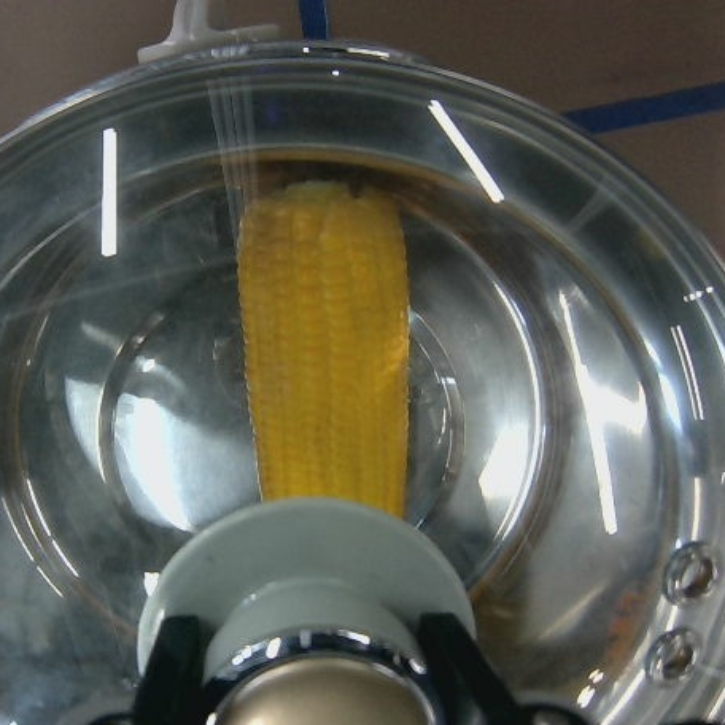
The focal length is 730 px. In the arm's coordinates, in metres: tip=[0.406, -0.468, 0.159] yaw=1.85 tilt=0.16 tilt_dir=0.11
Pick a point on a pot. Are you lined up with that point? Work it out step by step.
Pot: pixel (24, 428)
Where the gripper would land: (291, 425)
Offset right in the image ~ -0.086 m
Offset up in the image ~ 0.026 m
Image right, in the arm's axes = (cos(yaw), sin(yaw)) = (cos(1.85), sin(1.85)) = (-0.276, 0.961)
Image up, in the arm's axes = (-sin(yaw), cos(yaw)) = (-0.961, -0.276)
Move = offset right * image right + offset up * image up = -0.086 * (-0.276, 0.961) + 0.026 * (-0.961, -0.276) = (-0.001, -0.090) m
Goal = tip + move = (0.406, -0.468) + (-0.001, -0.090) = (0.405, -0.558) m
Distance to move = sqrt((-0.001)**2 + (-0.090)**2) = 0.090 m
Lined up (within 0.02 m)? 0.090 >= 0.02, so no
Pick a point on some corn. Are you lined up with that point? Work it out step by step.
Corn: pixel (321, 250)
Where the gripper would land: (291, 425)
Offset right in the image ~ 0.007 m
Offset up in the image ~ 0.082 m
Image right, in the arm's axes = (cos(yaw), sin(yaw)) = (cos(1.85), sin(1.85)) = (-0.276, 0.961)
Image up, in the arm's axes = (-sin(yaw), cos(yaw)) = (-0.961, -0.276)
Move = offset right * image right + offset up * image up = 0.007 * (-0.276, 0.961) + 0.082 * (-0.961, -0.276) = (-0.081, -0.016) m
Goal = tip + move = (0.406, -0.468) + (-0.081, -0.016) = (0.325, -0.484) m
Distance to move = sqrt((-0.081)**2 + (-0.016)**2) = 0.083 m
Lined up (within 0.02 m)? 0.083 >= 0.02, so no
